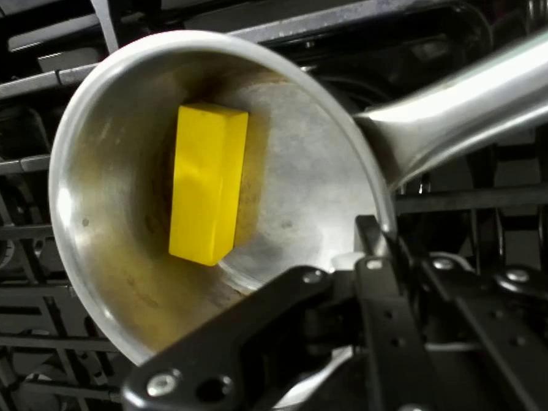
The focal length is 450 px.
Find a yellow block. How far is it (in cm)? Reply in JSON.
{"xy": [208, 185], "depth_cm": 22.1}
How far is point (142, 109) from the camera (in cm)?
20.8
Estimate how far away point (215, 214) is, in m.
0.225
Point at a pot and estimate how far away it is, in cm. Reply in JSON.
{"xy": [104, 203], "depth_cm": 22.2}
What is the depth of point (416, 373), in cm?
7.8
